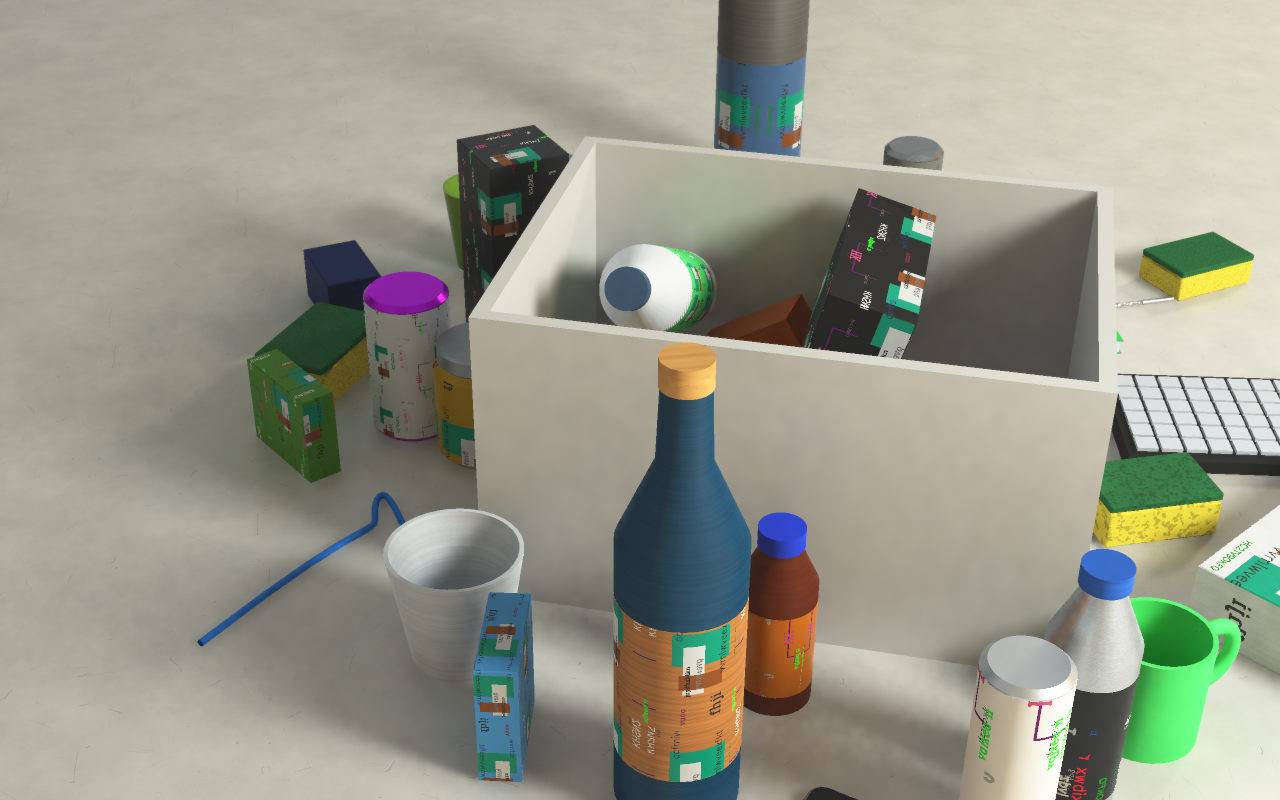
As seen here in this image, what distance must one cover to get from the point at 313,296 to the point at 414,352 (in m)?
0.268

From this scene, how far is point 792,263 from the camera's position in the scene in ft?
4.388

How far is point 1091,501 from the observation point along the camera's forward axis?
1052 mm

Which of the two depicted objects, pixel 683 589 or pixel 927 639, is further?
pixel 927 639

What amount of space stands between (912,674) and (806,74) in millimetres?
1093

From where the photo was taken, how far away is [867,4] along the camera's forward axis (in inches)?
89.77

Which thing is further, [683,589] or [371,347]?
[371,347]

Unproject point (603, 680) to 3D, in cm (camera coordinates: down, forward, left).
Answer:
(18.4, 112.1, 2.4)

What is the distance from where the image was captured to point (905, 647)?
114.1cm

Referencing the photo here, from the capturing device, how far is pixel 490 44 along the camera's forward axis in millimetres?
2138

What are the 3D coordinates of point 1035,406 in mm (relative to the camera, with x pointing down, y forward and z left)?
(4, 1026, -237)

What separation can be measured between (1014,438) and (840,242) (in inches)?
10.22

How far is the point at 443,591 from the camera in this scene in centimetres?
106.3

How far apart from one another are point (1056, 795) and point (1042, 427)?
217 mm

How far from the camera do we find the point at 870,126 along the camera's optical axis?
6.308ft

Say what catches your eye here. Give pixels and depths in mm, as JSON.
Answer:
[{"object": "mug", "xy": [1174, 689], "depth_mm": 1027}]

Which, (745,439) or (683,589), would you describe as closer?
(683,589)

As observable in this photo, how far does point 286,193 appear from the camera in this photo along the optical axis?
1.759 m
